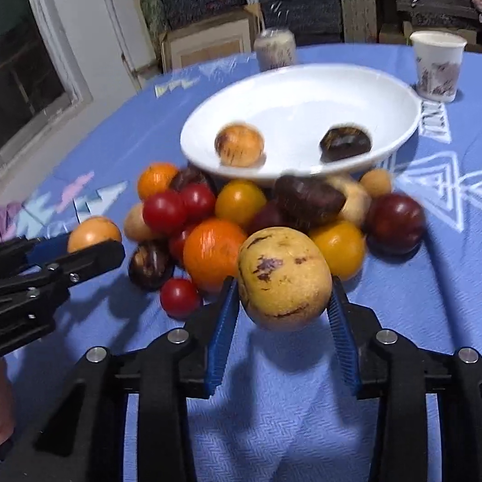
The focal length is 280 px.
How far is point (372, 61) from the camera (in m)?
0.424
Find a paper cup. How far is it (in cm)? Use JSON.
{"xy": [440, 50], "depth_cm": 25.1}
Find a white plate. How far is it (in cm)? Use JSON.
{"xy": [293, 104], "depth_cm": 34.2}
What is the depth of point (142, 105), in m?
0.524
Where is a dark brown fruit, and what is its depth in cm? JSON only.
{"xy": [396, 221], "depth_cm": 15.9}
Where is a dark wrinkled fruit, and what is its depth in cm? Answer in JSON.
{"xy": [344, 141], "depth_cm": 22.5}
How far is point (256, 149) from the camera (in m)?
0.241
